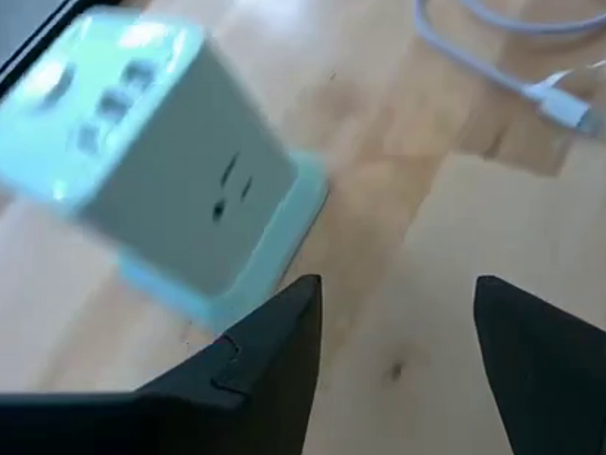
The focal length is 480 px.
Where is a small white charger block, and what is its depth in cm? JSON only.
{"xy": [126, 135], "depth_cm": 12.7}
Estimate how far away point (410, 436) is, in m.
0.15
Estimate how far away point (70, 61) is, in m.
0.15
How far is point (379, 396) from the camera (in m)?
0.16
